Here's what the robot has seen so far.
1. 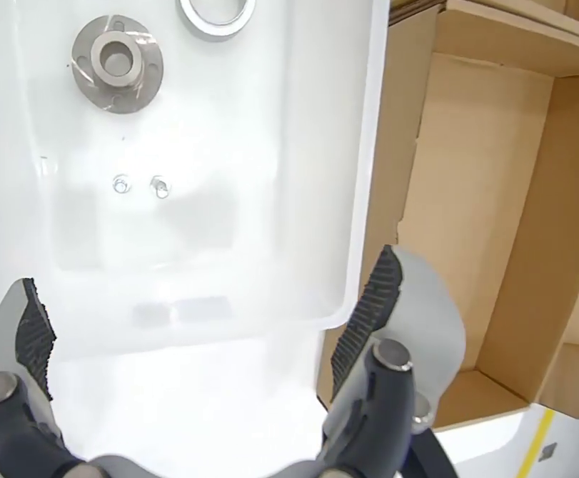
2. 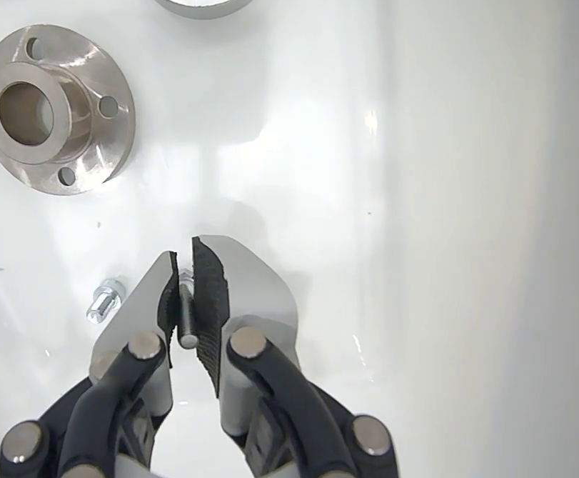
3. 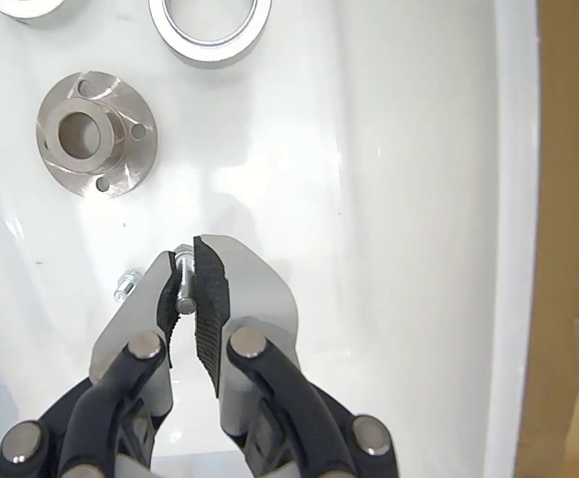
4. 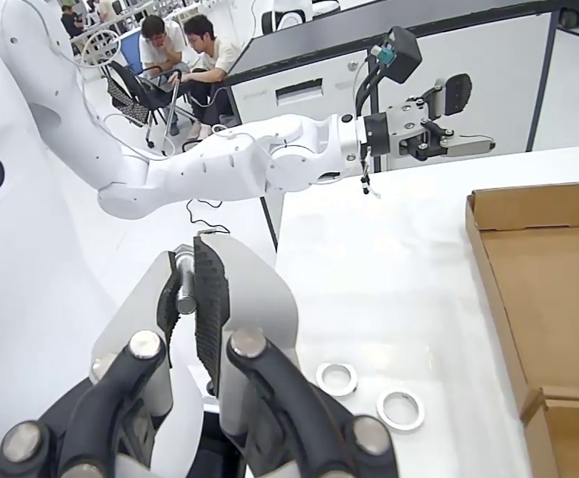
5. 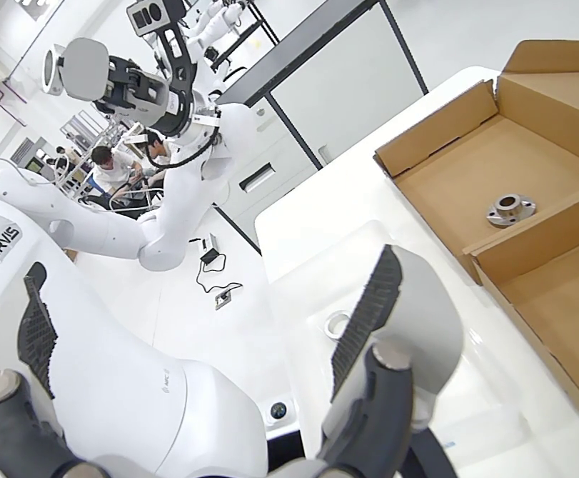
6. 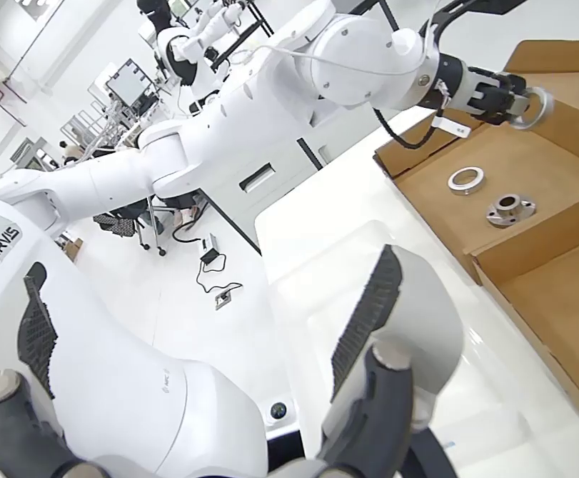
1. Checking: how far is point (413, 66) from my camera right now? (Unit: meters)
Point (413, 66) has a depth from the camera of 0.365 metres.
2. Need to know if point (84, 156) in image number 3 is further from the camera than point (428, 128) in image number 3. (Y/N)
N.
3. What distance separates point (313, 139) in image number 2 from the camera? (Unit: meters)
The range from the camera to point (313, 139) in image number 2 is 0.131 metres.
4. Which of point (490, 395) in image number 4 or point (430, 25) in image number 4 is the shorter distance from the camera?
Of point (490, 395) in image number 4 and point (430, 25) in image number 4, the shallower in depth is point (490, 395) in image number 4.
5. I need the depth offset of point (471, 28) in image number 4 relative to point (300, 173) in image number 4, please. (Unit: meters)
Point (471, 28) in image number 4 sits deeper in the scene than point (300, 173) in image number 4, by 0.301 metres.
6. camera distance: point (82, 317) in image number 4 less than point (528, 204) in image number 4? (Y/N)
Y.
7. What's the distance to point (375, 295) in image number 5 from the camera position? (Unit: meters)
The depth of point (375, 295) in image number 5 is 0.096 metres.
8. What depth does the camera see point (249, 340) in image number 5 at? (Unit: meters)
In camera coordinates, point (249, 340) in image number 5 has a depth of 1.773 metres.
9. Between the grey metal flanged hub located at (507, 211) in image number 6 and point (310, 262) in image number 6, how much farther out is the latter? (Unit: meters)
Depth-wise, point (310, 262) in image number 6 exceeds the grey metal flanged hub located at (507, 211) in image number 6 by 0.147 metres.
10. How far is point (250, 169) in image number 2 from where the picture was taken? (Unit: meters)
In camera coordinates, point (250, 169) in image number 2 has a depth of 0.132 metres.
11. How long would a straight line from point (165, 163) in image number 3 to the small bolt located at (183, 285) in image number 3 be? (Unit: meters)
Point (165, 163) in image number 3 and the small bolt located at (183, 285) in image number 3 sit about 0.071 metres from each other.
